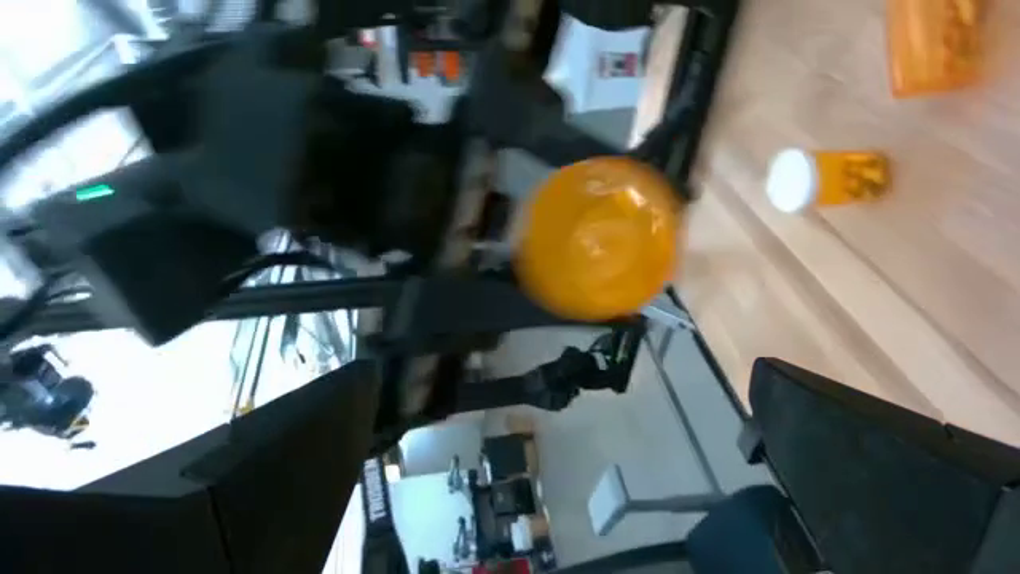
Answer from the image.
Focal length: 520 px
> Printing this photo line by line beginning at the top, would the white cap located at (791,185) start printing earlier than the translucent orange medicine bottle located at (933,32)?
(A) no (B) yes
A
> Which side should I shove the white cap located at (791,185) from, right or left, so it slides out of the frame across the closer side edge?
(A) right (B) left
B
